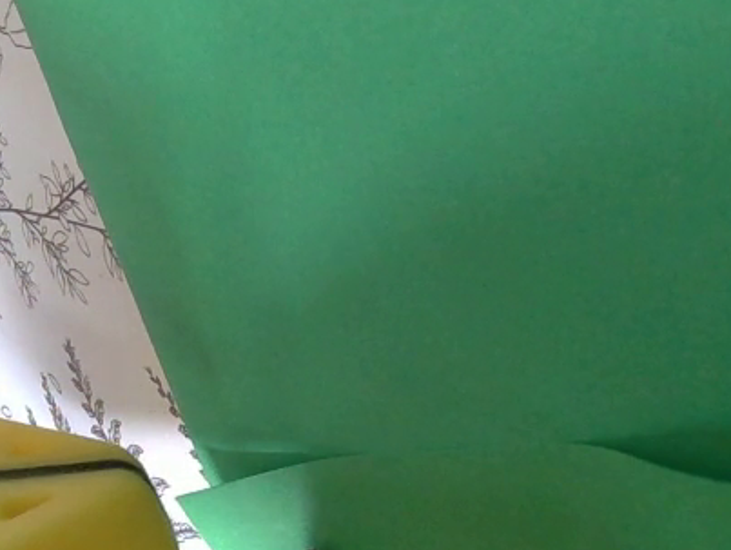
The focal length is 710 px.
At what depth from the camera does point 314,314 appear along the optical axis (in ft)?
0.249

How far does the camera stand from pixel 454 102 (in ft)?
0.191

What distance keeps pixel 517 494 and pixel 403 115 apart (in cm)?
3.5

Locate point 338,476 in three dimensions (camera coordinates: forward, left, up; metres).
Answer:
(0.081, 0.003, -0.023)

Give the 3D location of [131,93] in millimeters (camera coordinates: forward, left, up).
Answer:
(87, 29, 22)

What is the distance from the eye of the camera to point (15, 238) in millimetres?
130

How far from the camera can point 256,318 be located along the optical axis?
0.082 meters

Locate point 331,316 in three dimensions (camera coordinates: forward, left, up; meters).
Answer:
(0.074, 0.004, -0.004)

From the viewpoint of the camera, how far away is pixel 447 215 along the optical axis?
0.062 meters

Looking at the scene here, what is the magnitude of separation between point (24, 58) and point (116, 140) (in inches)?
1.17

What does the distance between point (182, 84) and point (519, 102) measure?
1.62 inches

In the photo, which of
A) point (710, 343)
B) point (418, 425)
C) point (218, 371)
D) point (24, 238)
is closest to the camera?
point (710, 343)

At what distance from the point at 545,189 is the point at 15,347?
0.129 meters

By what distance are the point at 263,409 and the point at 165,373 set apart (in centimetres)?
2.4

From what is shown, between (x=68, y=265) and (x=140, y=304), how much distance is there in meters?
0.023

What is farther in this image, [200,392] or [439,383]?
[200,392]

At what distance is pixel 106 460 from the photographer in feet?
0.261

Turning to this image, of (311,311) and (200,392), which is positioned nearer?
(311,311)

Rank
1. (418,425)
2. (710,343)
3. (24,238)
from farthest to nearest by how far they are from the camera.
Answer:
1. (24,238)
2. (418,425)
3. (710,343)

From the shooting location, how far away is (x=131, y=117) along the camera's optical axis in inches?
3.47

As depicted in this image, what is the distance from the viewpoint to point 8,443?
0.082m

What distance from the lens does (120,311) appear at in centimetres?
10.9

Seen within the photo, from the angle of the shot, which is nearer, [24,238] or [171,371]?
[171,371]
